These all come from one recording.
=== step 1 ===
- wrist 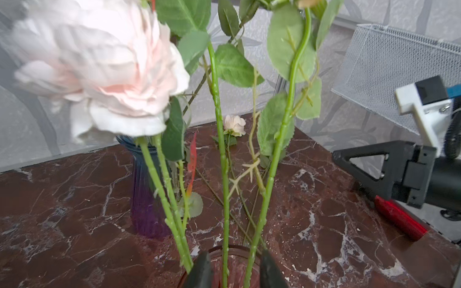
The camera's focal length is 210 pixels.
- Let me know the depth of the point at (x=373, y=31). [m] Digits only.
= 0.574
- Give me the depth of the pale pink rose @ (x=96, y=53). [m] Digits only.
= 0.081
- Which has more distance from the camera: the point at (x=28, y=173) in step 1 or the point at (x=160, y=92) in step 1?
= point at (x=28, y=173) in step 1
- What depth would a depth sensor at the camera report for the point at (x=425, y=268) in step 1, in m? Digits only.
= 0.449
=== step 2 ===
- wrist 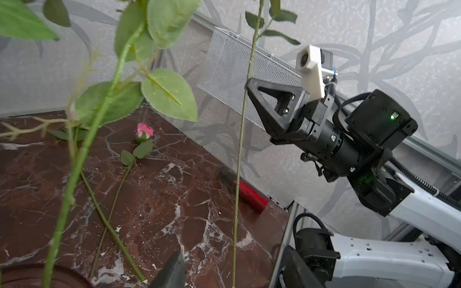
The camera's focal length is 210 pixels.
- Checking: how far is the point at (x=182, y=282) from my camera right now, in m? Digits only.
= 0.092
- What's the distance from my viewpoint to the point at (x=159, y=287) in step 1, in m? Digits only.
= 0.352
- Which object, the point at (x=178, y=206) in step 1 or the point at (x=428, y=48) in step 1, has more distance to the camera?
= point at (x=428, y=48) in step 1
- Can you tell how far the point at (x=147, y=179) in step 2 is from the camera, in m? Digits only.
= 0.548
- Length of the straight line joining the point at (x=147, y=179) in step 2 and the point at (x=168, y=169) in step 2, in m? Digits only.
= 0.074
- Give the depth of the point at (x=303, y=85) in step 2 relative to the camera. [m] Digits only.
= 0.325
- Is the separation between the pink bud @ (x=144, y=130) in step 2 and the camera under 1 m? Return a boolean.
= True
